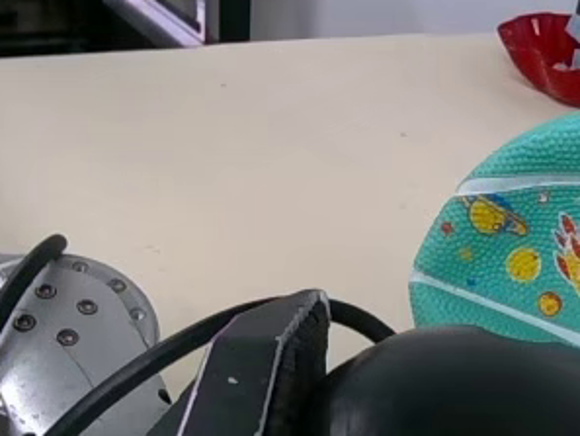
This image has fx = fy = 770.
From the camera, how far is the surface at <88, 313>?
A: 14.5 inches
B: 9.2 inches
B: 9.2 inches
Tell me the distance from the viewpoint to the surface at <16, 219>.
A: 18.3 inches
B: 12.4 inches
A: 18.3 inches
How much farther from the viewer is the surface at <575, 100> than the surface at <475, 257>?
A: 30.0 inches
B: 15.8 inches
B: 15.8 inches
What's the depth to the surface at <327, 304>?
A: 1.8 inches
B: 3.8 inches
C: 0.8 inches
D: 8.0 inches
B: 3.8 inches
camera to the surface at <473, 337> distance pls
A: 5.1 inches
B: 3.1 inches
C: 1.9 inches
B: 3.1 inches
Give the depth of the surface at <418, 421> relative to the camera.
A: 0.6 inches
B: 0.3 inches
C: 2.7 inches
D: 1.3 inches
C: 2.7 inches
